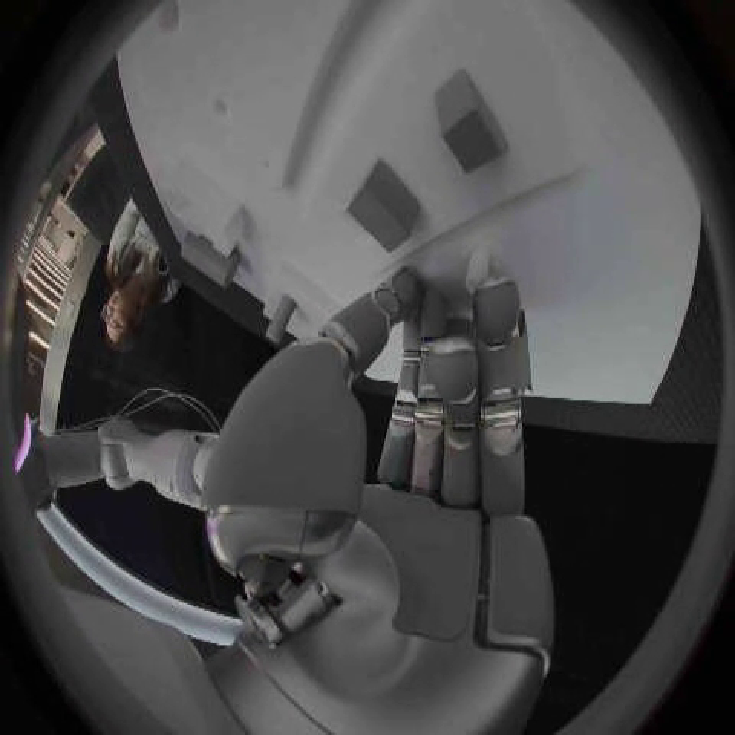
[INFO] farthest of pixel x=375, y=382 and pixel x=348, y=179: Pixel x=375, y=382
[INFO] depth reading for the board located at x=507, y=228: 64mm
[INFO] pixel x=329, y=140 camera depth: 63mm
